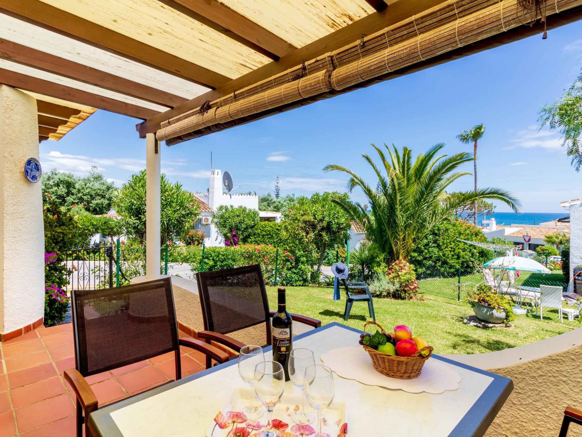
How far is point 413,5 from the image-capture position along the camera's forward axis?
142 cm

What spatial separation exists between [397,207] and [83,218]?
13.8m

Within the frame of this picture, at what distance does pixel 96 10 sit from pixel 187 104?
3.97 ft

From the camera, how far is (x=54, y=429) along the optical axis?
1781mm

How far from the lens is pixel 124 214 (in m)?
7.50

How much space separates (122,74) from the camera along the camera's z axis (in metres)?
2.47

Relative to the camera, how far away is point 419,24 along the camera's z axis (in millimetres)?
1364

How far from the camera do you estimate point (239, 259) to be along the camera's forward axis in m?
6.40

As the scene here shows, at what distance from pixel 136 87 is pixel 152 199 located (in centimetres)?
130

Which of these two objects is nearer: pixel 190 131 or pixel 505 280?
pixel 190 131

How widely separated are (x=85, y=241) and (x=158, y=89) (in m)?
10.7

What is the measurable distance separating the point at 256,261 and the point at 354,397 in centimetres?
576

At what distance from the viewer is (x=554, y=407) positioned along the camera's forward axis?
1.40 m

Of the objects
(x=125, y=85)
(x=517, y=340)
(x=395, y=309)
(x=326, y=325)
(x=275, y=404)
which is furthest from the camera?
(x=395, y=309)

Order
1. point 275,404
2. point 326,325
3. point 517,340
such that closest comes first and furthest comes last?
point 275,404
point 326,325
point 517,340

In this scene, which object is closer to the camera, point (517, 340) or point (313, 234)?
point (517, 340)

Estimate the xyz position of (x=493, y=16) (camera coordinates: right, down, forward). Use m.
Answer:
(0.75, -0.75, 1.16)

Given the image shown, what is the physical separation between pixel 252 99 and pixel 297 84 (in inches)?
17.5

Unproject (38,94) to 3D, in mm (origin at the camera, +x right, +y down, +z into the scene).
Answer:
(-2493, -1224, 3090)

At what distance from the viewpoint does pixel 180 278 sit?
3574mm

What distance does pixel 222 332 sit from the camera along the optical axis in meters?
1.76

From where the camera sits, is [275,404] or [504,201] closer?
[275,404]

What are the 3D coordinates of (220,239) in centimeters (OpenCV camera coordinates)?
(-353, 102, 1554)
